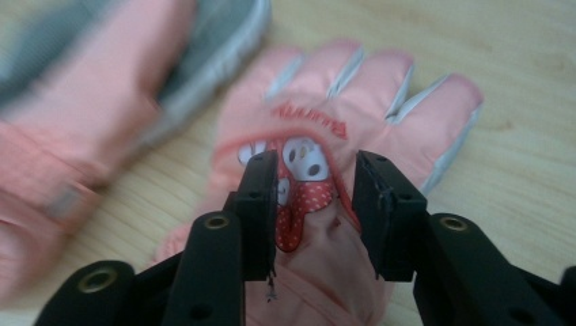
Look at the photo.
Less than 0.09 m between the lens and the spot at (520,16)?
no

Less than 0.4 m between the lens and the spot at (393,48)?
yes

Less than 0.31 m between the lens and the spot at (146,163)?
yes

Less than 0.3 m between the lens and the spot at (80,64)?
yes

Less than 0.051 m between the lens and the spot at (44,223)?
no

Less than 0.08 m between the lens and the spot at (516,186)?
no

